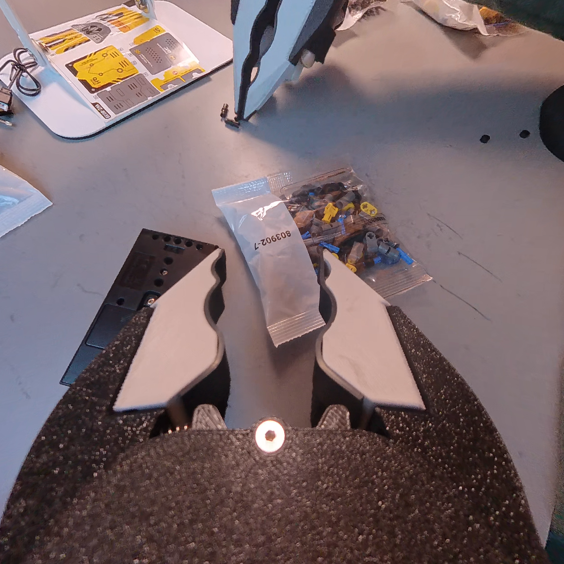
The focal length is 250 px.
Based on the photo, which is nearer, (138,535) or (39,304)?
(138,535)

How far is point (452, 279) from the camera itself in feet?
0.649

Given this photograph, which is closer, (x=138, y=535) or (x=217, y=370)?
(x=138, y=535)

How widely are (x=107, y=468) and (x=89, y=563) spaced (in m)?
0.015

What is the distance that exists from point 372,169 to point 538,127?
7.82 inches

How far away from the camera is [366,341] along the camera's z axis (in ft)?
0.264

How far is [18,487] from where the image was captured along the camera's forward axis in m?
0.101

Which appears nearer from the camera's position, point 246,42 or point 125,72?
point 246,42

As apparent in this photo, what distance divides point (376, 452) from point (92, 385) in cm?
7.0

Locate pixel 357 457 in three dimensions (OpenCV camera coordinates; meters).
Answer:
(0.015, 0.035, 0.050)

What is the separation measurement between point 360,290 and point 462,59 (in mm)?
397

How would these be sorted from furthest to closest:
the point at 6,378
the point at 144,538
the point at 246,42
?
the point at 246,42 > the point at 6,378 > the point at 144,538

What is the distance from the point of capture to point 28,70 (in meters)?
0.258

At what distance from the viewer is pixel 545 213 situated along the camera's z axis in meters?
0.226

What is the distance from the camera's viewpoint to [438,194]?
0.752 feet

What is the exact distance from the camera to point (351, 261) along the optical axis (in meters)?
0.188

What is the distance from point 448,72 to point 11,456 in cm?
52.2

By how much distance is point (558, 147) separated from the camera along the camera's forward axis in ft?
0.818

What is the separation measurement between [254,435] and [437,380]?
51 millimetres

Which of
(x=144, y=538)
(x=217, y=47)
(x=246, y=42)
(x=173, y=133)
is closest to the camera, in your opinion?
(x=144, y=538)

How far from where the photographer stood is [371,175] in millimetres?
234

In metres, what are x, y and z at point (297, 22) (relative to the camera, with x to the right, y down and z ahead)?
(0.012, -0.206, 0.196)

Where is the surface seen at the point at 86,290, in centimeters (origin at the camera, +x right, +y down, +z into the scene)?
(-14.3, 0.6, 17.9)
